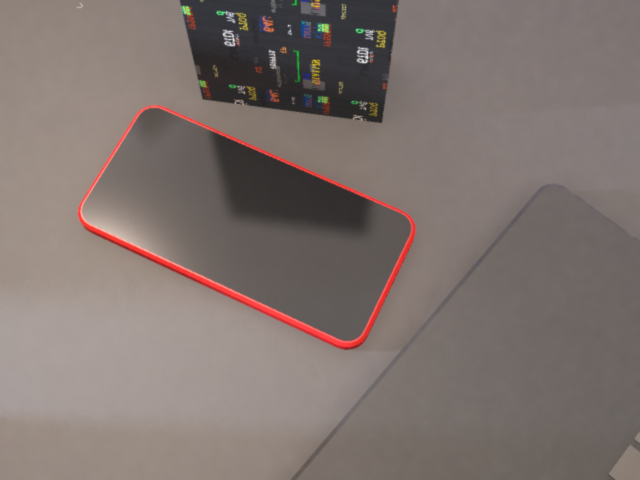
distance the spot at pixel (637, 73) and the phone at (249, 225)
I need it in cm.
Answer:
From the spot at pixel (637, 73) to the phone at (249, 225) it is 21.2 centimetres.
distance the spot at pixel (311, 78) and the spot at pixel (248, 149)
I need it in cm.
Answer:
From the spot at pixel (311, 78) to the spot at pixel (248, 149) it is 4.6 centimetres.
distance the spot at pixel (583, 344) and the spot at pixel (91, 0)
I need it in cm.
Answer:
From the spot at pixel (583, 344) to the spot at pixel (91, 0) it is 30.1 centimetres.
distance the spot at pixel (487, 114) and the spot at pixel (207, 236)
I need it in cm.
Answer:
From the spot at pixel (487, 114) to the spot at pixel (207, 236) it is 15.1 centimetres.
How far is the spot at pixel (637, 73) from me, looking through this camera? I need it in cm.
Answer:
From the lens, the spot at pixel (637, 73) is about 46.8 centimetres away.
